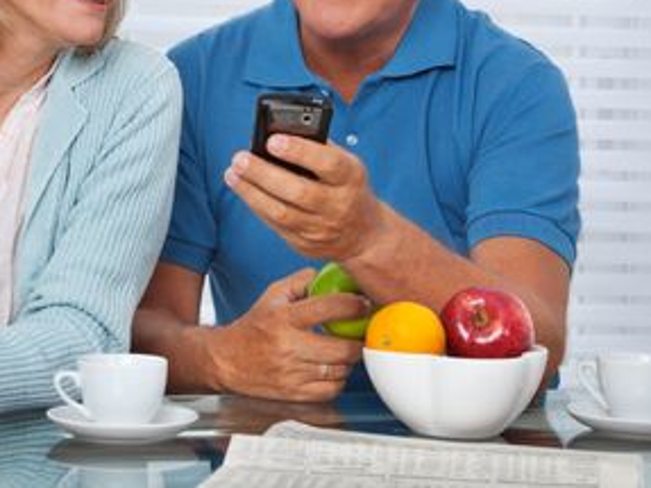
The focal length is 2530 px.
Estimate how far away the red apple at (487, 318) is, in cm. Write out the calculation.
Endpoints: (441, 321), (532, 322)
True span ≈ 7.7 cm
Span in the image = √((532 − 441)² + (322 − 321)²) = 91 px
Distance = focal length × true span / span in the image = 2530 × 7.7 / 91 = 214.1 cm
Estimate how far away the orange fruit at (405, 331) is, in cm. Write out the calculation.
Endpoints: (364, 332), (446, 337)
True span ≈ 6.9 cm
Span in the image = √((446 − 364)² + (337 − 332)²) = 82 px
Distance = focal length × true span / span in the image = 2530 × 6.9 / 82 = 212.9 cm
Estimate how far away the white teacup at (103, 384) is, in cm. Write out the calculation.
Endpoints: (52, 384), (166, 384)
True span ≈ 9.2 cm
Span in the image = 166 − 52 = 114 px
Distance = focal length × true span / span in the image = 2530 × 9.2 / 114 = 204.2 cm
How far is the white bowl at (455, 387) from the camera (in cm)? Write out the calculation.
Endpoints: (362, 361), (547, 359)
True span ≈ 15.1 cm
Span in the image = √((547 − 362)² + (361 − 359)²) = 185 px
Distance = focal length × true span / span in the image = 2530 × 15.1 / 185 = 206.5 cm
